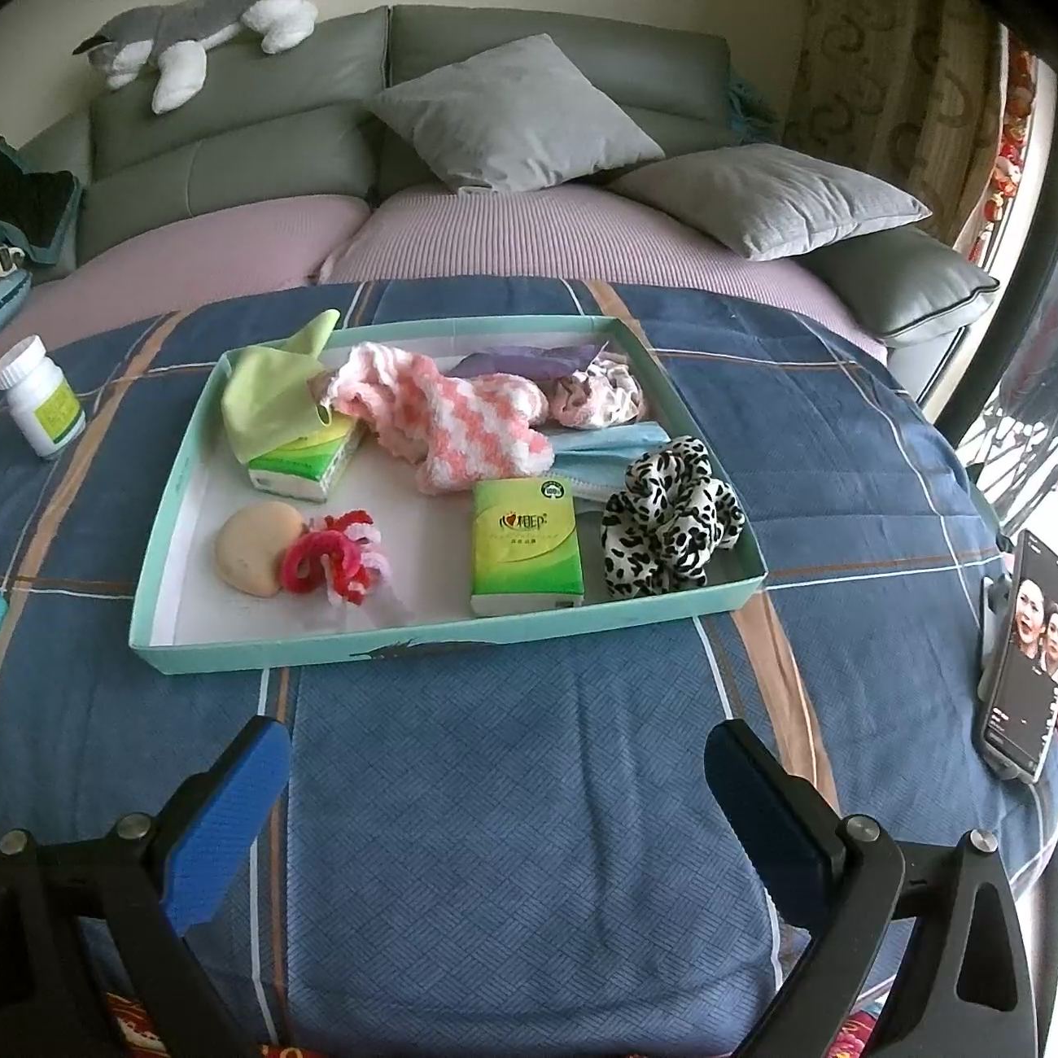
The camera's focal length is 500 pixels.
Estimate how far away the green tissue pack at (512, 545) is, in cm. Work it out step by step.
Actual span ≈ 4.5 cm
Endpoints: (472, 549), (578, 541)
Span in pixels = √((578 − 472)² + (549 − 541)²) = 106 px
Distance = focal length × actual span / span in pixels = 500 × 4.5 / 106 = 21.2 cm
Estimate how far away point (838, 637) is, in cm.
20.9
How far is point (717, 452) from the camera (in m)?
0.278
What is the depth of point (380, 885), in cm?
15.1
